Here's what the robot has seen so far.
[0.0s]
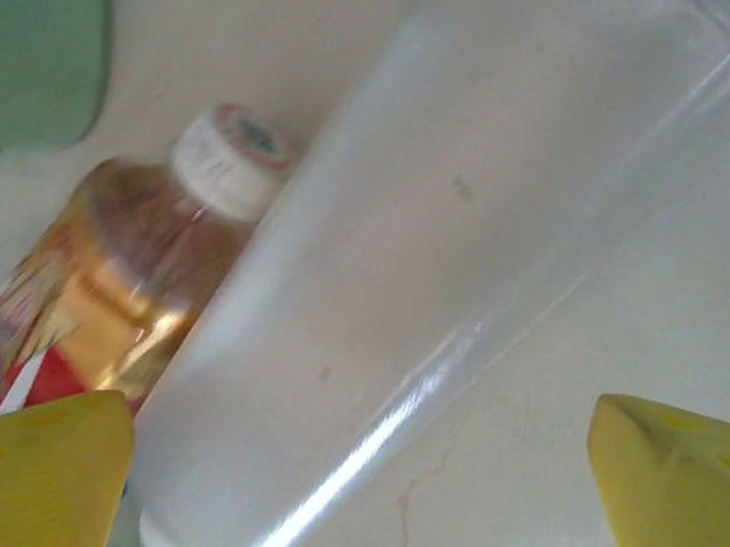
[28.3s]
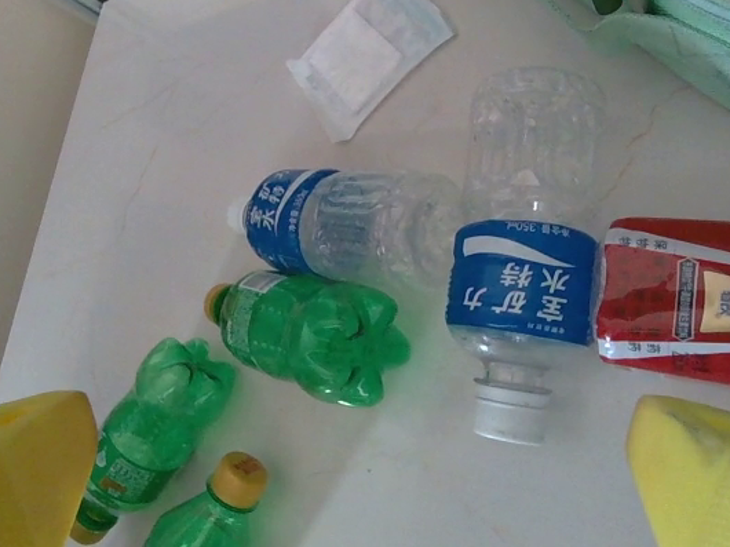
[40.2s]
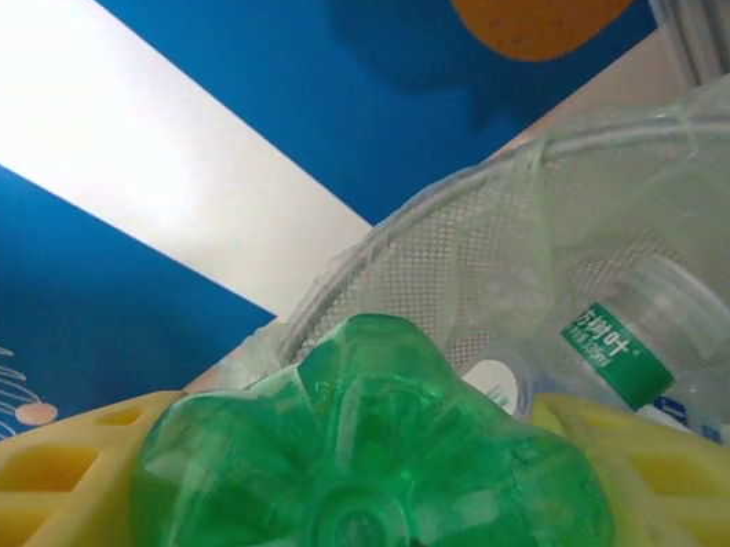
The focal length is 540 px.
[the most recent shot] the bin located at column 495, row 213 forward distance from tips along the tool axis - 12 cm
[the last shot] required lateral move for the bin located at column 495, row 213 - right
